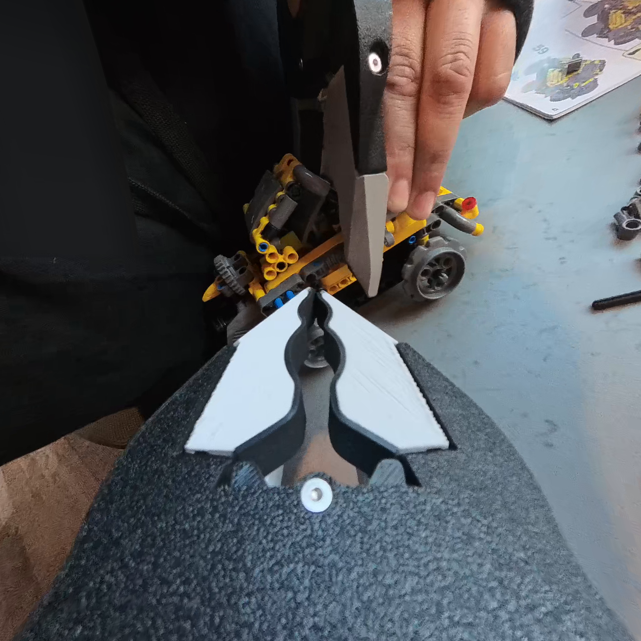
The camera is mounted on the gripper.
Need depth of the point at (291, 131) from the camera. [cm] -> 22.0 centimeters
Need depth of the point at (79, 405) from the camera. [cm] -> 14.1 centimeters
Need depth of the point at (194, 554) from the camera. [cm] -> 4.4 centimeters
